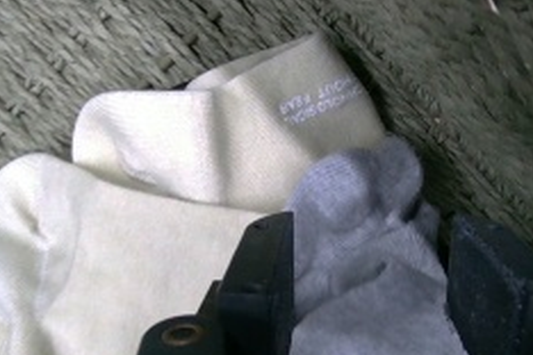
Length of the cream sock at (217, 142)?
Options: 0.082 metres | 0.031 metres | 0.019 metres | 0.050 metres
0.082 metres
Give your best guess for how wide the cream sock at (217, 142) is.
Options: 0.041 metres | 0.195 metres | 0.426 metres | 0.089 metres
0.041 metres
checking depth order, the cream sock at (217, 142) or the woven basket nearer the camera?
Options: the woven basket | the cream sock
the woven basket
